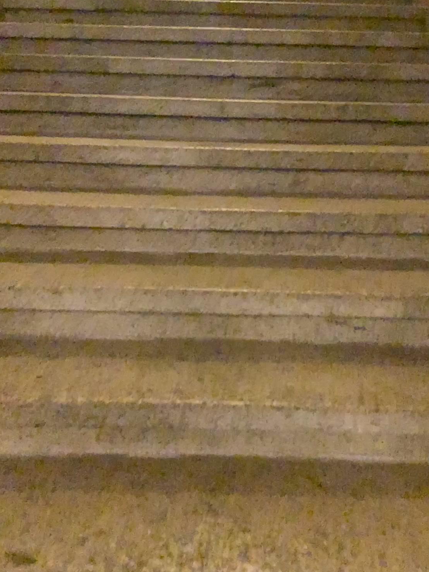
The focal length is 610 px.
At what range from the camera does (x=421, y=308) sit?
63.4 inches

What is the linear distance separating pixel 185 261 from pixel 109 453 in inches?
25.7

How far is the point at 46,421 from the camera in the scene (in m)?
1.38

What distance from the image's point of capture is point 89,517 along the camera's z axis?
3.86ft

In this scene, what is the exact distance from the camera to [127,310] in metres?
1.62

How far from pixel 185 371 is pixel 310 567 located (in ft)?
1.83

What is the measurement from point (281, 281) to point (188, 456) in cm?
53

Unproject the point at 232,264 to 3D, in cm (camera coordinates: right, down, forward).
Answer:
(5, -6, 180)

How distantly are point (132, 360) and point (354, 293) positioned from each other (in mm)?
602

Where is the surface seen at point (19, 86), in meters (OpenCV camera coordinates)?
(-0.80, -0.81, 2.55)

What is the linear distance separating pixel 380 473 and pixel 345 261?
70 cm

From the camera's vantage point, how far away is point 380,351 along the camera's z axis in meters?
1.62

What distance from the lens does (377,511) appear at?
1219mm

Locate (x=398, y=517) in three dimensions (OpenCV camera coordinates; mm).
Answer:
(364, 459, 1203)

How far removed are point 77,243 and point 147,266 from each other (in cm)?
25

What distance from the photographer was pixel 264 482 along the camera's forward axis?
1.30 metres

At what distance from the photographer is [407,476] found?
52.4 inches

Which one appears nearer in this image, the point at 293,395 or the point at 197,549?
the point at 197,549

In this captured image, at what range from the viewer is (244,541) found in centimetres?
112
